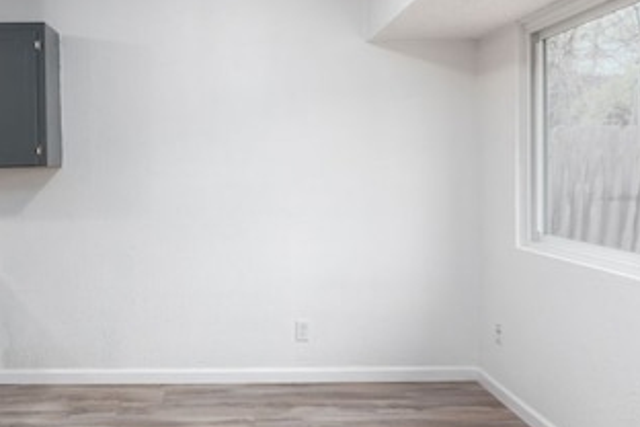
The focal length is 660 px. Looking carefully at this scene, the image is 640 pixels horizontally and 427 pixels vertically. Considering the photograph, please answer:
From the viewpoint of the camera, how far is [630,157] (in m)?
2.97

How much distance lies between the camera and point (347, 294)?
4183 mm

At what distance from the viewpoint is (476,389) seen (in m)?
4.15

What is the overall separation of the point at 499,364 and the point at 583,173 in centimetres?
125

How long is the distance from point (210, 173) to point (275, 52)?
2.79 feet

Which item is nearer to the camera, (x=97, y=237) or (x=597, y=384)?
(x=597, y=384)

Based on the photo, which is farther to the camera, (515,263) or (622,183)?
(515,263)

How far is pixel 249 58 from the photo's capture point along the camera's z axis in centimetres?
400

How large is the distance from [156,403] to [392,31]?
250 cm

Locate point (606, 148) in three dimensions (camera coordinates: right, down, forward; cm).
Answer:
(125, -30, 316)

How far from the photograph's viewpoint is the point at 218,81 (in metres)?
3.99

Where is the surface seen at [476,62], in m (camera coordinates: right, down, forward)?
(0.94, -0.94, 4.21)

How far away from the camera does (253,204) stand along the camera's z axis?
4.07 m

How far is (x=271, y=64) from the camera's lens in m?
4.03

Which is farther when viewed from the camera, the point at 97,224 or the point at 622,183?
the point at 97,224

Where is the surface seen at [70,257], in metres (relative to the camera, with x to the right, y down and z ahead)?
(-1.54, 0.27, 3.92)

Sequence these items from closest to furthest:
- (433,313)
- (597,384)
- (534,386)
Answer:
(597,384) → (534,386) → (433,313)

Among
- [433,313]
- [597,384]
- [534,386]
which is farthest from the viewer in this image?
[433,313]

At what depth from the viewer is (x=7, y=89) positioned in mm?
3422

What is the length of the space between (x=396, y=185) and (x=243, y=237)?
1.00m

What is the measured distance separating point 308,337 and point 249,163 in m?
1.13

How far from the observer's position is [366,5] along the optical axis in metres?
4.06

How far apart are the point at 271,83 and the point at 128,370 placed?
6.48 ft
